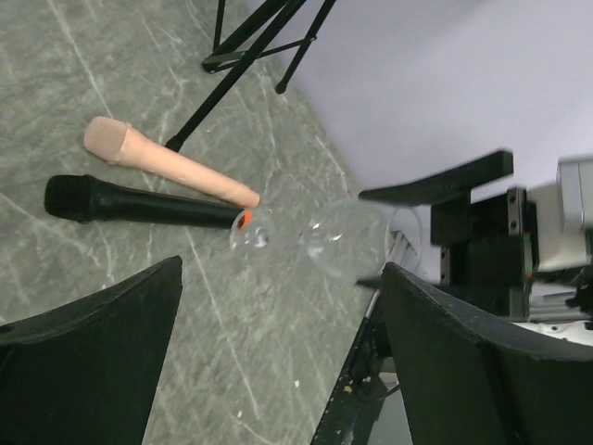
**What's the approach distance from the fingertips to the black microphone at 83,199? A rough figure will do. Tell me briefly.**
15 centimeters ahead.

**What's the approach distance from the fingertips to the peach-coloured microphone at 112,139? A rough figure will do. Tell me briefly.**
23 centimeters ahead.

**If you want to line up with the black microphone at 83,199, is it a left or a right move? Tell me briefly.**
Left for the black microphone at 83,199.

